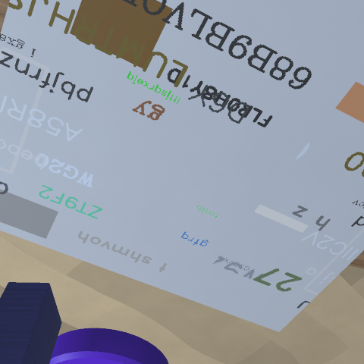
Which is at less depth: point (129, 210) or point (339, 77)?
point (339, 77)
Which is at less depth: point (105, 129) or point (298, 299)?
point (105, 129)
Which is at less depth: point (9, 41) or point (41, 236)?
point (9, 41)
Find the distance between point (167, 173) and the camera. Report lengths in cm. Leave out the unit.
26.8
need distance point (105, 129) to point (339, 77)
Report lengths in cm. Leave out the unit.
11.1
